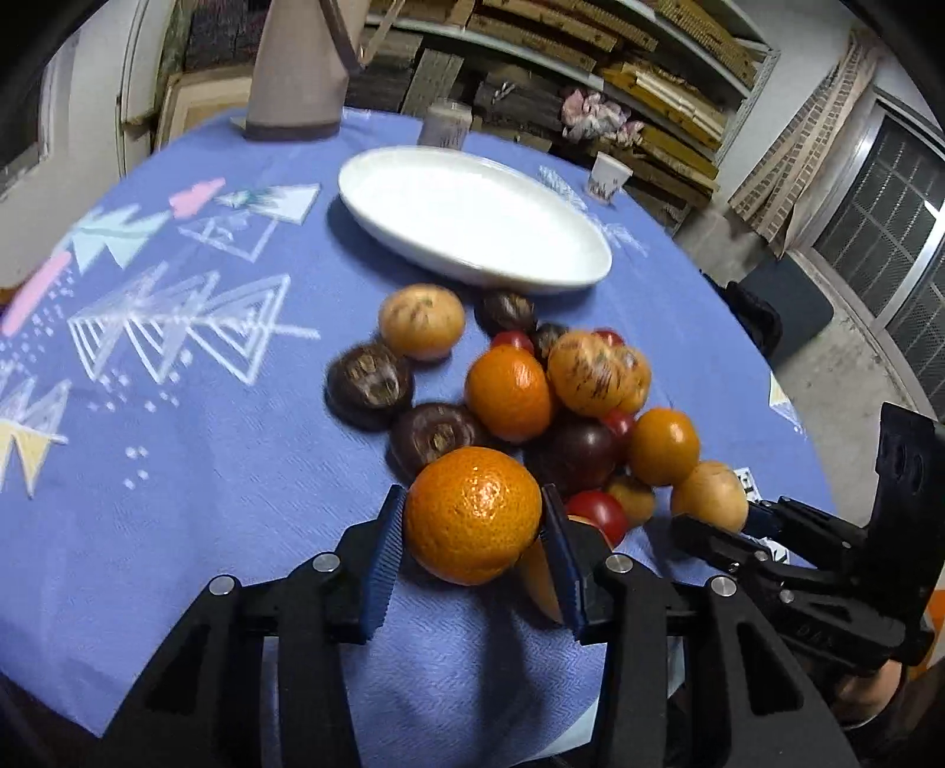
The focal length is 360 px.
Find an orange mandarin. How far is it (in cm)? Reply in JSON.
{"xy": [472, 515], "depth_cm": 9.8}
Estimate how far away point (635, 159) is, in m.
1.19
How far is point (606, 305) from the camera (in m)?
0.32
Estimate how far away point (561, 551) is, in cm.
8.9
